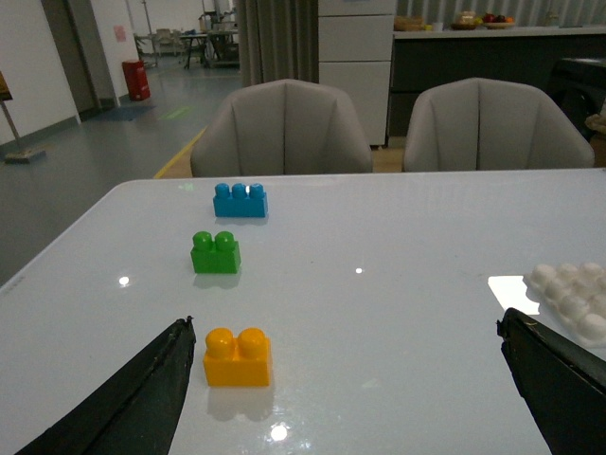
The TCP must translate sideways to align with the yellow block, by 7.1 cm to the left.
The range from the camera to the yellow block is 36.5 cm.
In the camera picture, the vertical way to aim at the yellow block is down.
